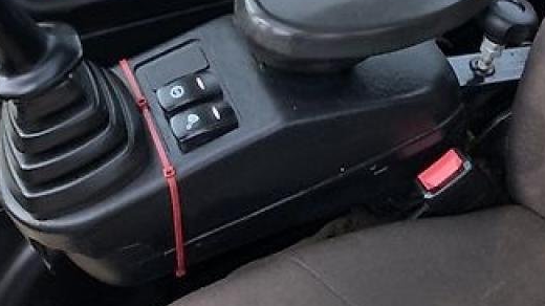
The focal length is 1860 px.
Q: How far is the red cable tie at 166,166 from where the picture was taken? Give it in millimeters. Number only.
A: 1161
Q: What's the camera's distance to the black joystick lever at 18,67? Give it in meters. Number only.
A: 1.101
